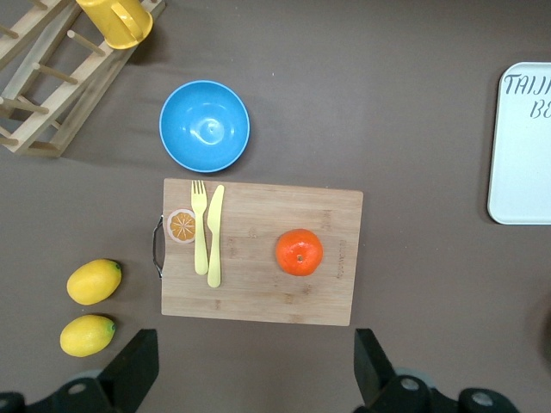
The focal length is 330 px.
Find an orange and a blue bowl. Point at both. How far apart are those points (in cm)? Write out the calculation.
Orange: at (299, 249), depth: about 50.2 cm
Blue bowl: at (203, 120), depth: about 53.1 cm
Offset across the image: about 25.2 cm
Depth offset = 53.1 - 50.2 = 2.9 cm
Distance = sqrt(offset across the image^2 + depth offset^2) = sqrt(25.2^2 + 2.9^2) = 25.4 cm
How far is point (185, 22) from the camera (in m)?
0.523
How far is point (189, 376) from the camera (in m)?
0.601
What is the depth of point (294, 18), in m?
0.525
